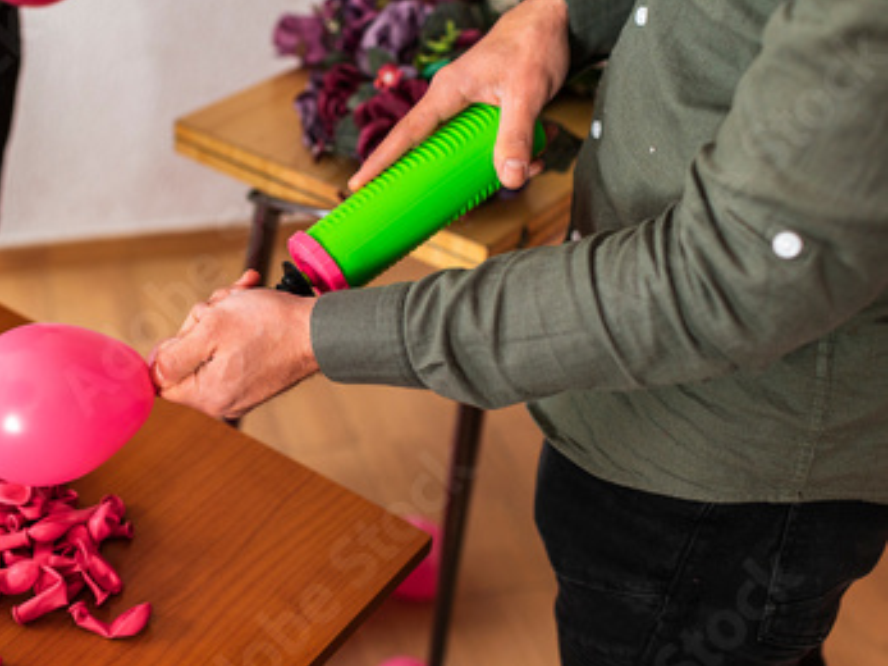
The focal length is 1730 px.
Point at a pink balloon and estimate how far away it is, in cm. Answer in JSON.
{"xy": [52, 403], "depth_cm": 149.3}
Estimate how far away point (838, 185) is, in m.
1.243
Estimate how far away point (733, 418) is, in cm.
148.8
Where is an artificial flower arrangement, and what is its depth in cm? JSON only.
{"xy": [395, 34], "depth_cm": 218.6}
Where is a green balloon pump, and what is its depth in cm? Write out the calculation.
Position in the image: (400, 206)
Edge pixels: (282, 290), (538, 121)
Span in the image = √((538 − 282)² + (290 − 121)²) = 307 px
True span ≈ 27.5 cm
Distance = focal length × true span ÷ span in the image = 1730 × 27.5 ÷ 307 = 155.0 cm
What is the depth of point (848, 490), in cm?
149.6
